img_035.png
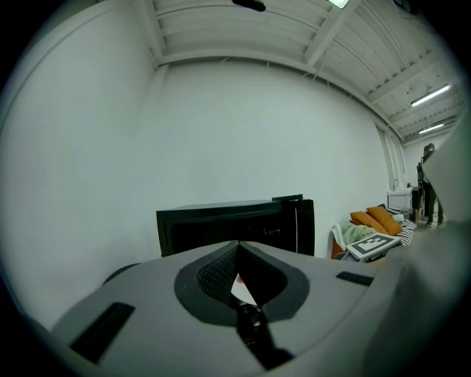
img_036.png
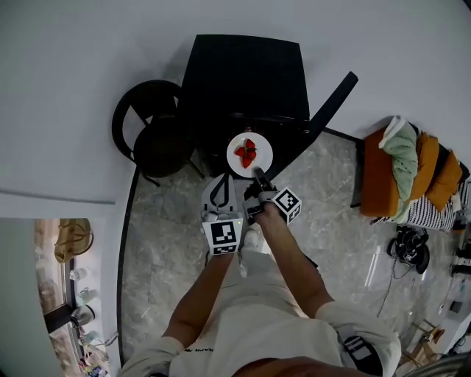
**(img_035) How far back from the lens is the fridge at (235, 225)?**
Approximately 56.2cm

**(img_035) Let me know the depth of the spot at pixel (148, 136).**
Approximately 75.3cm

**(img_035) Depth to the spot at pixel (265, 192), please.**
Approximately 83.1cm

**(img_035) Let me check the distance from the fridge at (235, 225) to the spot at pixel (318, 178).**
Approximately 89.2cm

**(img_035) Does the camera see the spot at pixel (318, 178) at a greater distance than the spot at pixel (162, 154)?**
Yes

